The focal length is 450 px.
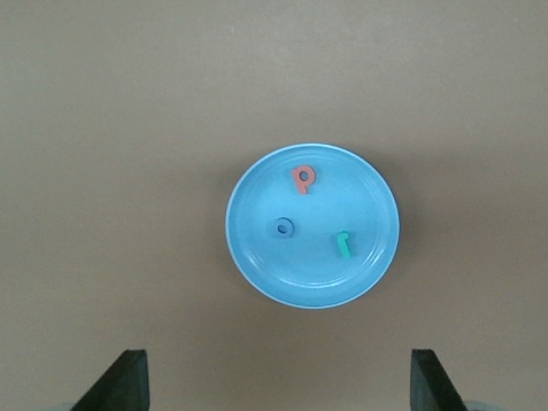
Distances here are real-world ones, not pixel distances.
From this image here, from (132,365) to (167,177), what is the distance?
408 mm

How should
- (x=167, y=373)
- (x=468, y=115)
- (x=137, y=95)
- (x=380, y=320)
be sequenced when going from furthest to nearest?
(x=167, y=373) > (x=380, y=320) > (x=137, y=95) > (x=468, y=115)

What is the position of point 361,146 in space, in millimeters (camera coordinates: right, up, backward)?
(100, 68, -501)

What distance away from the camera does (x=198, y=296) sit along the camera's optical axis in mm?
566

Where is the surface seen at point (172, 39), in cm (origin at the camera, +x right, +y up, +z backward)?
(-11.1, 18.3, -49.3)

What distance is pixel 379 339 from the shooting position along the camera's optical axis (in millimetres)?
556

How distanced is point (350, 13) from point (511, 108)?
0.681ft

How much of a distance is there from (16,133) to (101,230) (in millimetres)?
147

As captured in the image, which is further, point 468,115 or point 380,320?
point 380,320

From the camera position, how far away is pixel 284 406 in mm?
592

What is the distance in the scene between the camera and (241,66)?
1.615ft

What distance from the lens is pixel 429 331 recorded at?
0.547m

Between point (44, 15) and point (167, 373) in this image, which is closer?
point (44, 15)

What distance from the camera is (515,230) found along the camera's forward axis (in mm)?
506

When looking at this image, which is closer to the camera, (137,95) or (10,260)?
(137,95)

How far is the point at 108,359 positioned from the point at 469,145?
1.721 ft

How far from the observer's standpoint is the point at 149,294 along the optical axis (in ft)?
1.877

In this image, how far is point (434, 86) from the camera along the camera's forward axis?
47.6 centimetres

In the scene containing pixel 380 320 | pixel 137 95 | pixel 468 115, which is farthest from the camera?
pixel 380 320

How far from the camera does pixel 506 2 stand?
0.446m

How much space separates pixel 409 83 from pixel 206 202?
27.1 cm

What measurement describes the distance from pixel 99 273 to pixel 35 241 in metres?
0.087

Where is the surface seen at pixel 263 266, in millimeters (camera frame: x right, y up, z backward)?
(-12, -73, -535)
